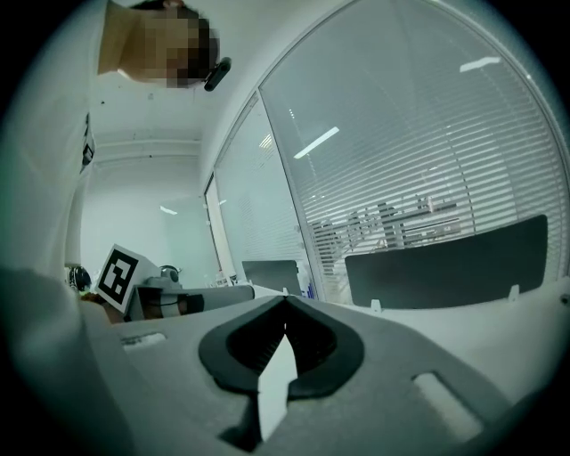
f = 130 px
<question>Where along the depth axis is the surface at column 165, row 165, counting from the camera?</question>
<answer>220.0 centimeters from the camera.</answer>
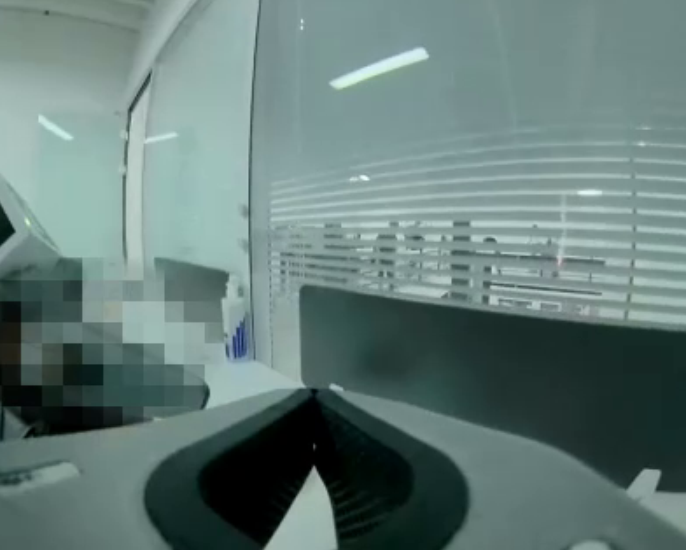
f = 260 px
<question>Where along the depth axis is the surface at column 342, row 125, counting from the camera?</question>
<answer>50.8 centimeters from the camera.</answer>
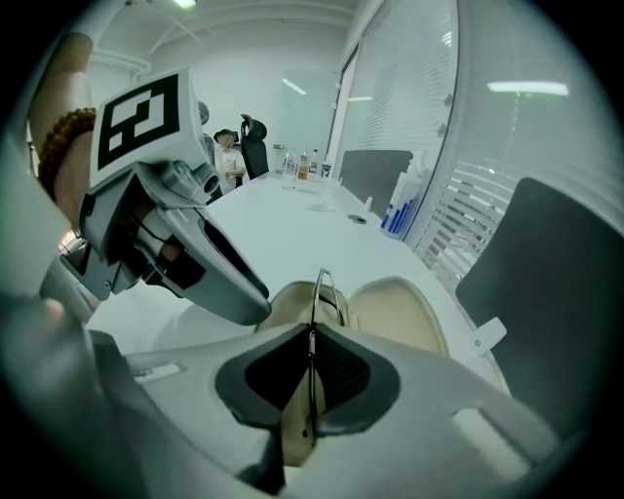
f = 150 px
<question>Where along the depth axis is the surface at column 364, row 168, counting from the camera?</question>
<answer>68.5 centimeters from the camera.</answer>
